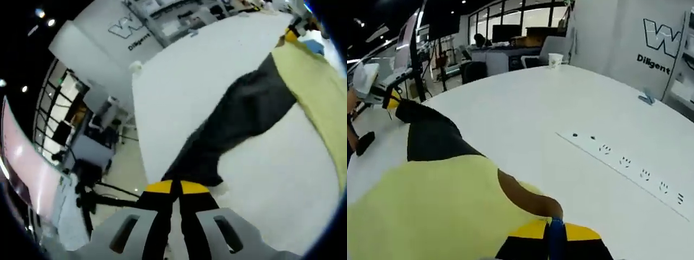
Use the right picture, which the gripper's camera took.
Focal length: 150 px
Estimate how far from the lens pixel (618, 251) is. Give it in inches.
3.9 inches
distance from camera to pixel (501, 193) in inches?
6.4 inches
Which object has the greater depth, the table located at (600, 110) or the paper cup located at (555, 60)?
the paper cup
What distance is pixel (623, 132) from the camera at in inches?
10.9 inches
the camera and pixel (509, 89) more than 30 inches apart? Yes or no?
no
